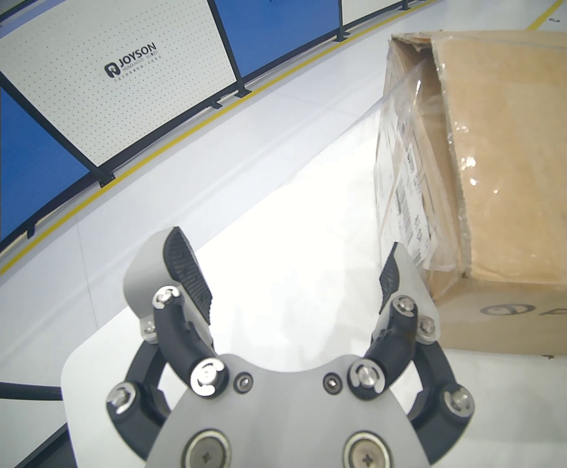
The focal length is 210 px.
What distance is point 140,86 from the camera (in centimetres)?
156.8

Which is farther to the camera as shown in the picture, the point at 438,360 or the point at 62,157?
the point at 62,157

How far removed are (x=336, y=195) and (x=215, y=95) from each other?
2.239 meters

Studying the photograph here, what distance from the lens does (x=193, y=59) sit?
5.577 ft

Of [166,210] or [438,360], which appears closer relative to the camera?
[438,360]

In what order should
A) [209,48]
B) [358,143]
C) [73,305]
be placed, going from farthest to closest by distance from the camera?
[209,48] > [73,305] > [358,143]

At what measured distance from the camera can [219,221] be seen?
1.241 m

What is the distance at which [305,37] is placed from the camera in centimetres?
223.0

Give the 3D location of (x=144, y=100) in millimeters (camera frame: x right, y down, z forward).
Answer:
(-1178, -1083, 1636)

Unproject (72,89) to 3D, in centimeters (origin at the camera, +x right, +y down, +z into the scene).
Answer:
(-149.4, -99.4, 131.9)

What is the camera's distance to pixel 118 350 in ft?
0.813

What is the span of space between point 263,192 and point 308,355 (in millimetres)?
1169

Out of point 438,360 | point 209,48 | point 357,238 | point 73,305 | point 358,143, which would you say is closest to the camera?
point 438,360

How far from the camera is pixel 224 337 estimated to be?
23.2 centimetres

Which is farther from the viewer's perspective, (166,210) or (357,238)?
(166,210)

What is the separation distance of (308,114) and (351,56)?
1.110 meters

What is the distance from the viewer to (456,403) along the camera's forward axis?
0.201ft

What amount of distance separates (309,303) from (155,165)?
1.989 m

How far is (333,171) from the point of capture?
0.328 m

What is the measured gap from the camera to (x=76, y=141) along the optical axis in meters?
1.492

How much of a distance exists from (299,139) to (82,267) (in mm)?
1658

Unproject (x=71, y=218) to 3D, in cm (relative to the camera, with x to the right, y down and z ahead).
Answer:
(-171.6, -12.5, 157.3)

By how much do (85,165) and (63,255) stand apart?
0.743m
